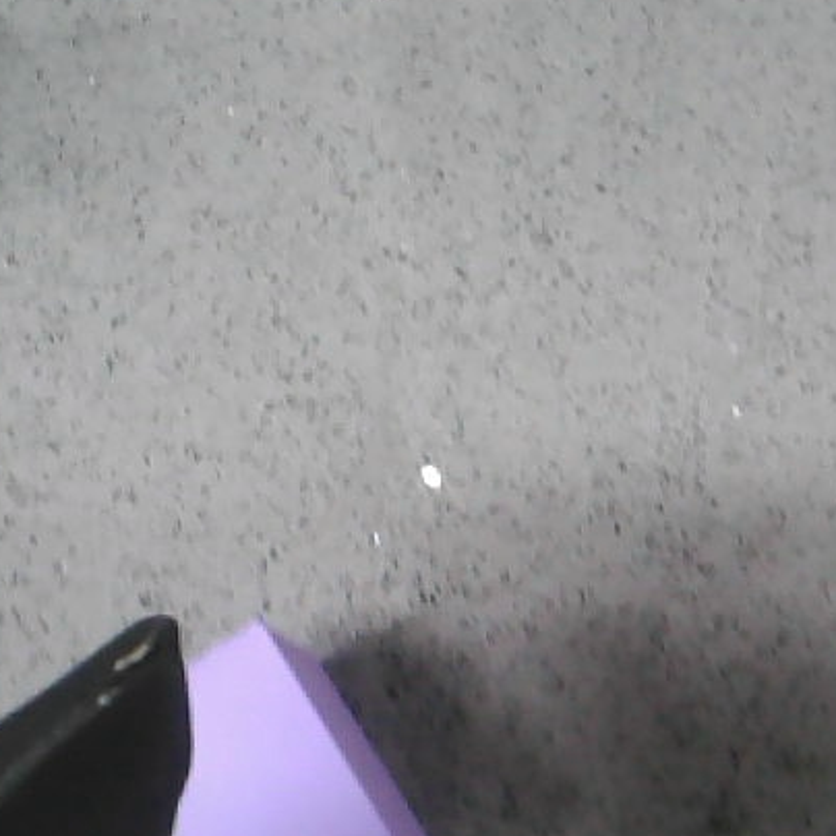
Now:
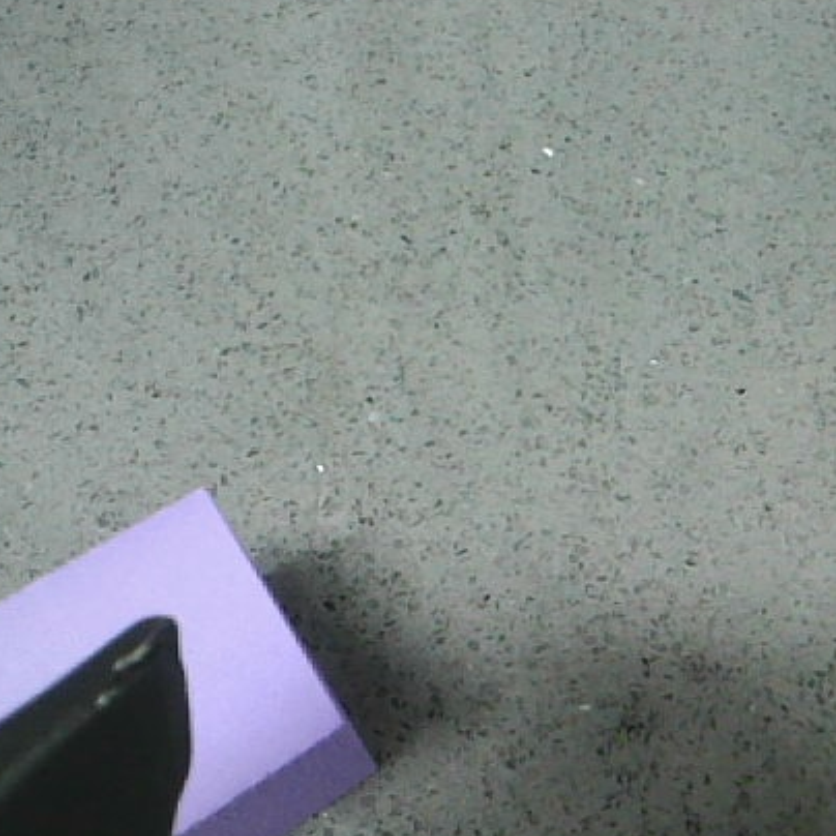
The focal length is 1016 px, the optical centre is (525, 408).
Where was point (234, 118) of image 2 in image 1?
[266, 132]
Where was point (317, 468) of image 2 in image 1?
[373, 539]
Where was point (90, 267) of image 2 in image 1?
[117, 312]
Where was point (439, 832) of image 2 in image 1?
out of view
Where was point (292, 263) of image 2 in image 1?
[337, 303]
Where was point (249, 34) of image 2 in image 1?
[278, 29]
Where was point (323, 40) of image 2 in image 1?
[361, 35]
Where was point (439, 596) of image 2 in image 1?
[509, 683]
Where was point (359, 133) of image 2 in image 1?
[404, 147]
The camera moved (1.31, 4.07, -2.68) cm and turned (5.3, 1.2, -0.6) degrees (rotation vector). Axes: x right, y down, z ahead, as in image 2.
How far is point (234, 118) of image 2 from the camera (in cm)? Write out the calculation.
Same point in image 1: (266, 132)
Lens distortion: small
With the camera's turn undone = (266, 132) rotated by (-5.3, -1.2, 0.6) degrees = (251, 227)
Parallax in y = 227 - 118 = 109 px
Pixels from centre = 227 - 408 = -181 px
Depth = (focal length · move down - pixels from centre · move ahead) / parallax = (1016 · 4.07 - (-181) · (-2.68)) / 109 = (4135.12 - 485.08) / 109 = 3650.04 / 109 = 33.5 cm
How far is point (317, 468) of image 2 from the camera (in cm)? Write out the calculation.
Same point in image 1: (373, 539)
Lens distortion: small
With the camera's turn undone = (373, 539) rotated by (-5.3, -1.2, 0.6) degrees = (347, 635)
Parallax in y = 635 - 468 = 167 px
Pixels from centre = 635 - 408 = 227 px
Depth = (focal length · move down - pixels from centre · move ahead) / parallax = (1016 · 4.07 - 227 · (-2.68)) / 167 = (4135.12 - (-608.36)) / 167 = 4743.48 / 167 = 28.4 cm
